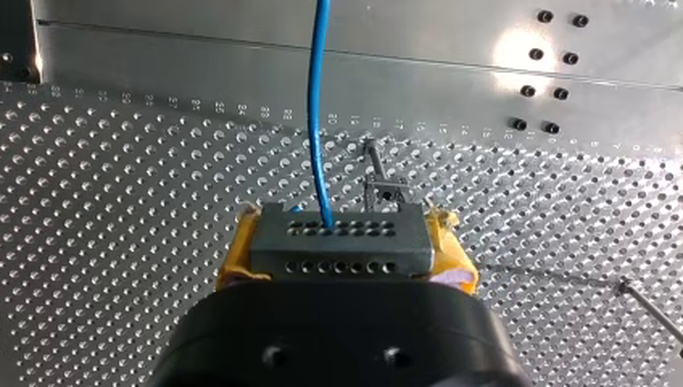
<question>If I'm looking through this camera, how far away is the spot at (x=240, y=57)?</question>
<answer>429 mm</answer>
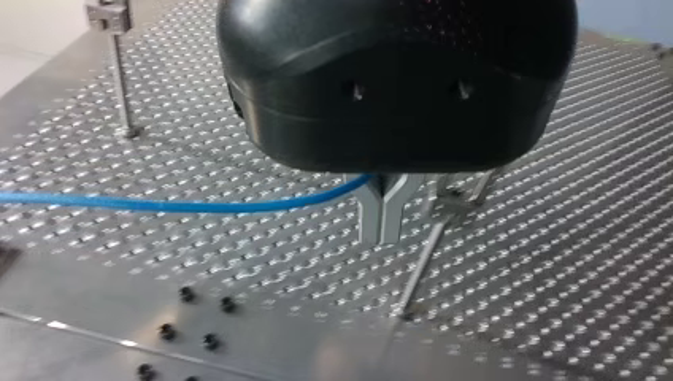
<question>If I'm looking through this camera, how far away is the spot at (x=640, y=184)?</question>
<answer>527 mm</answer>
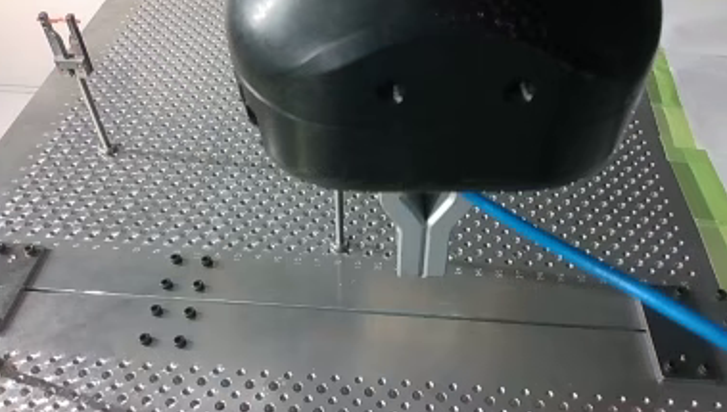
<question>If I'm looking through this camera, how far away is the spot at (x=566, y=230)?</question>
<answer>605 mm</answer>
